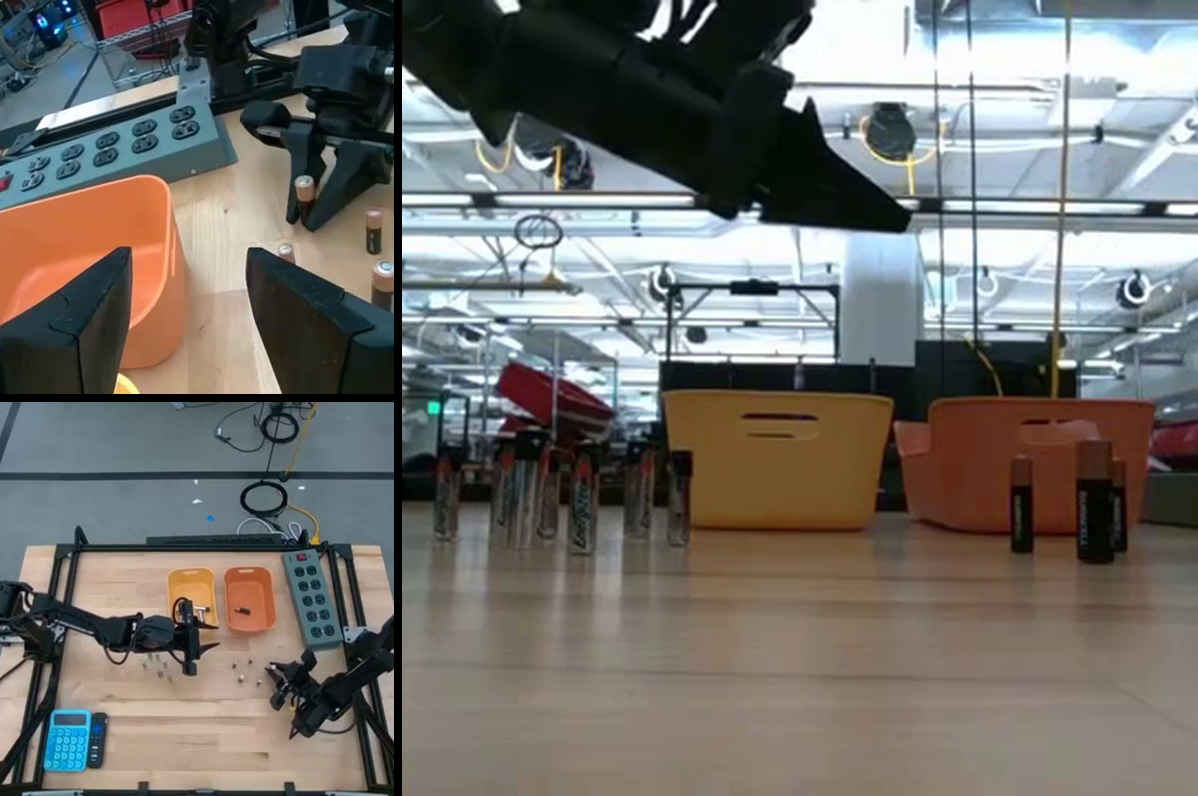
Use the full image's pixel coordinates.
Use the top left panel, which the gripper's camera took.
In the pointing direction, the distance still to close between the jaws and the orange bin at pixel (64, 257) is 23 cm.
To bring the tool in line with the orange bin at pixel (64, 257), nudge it left.
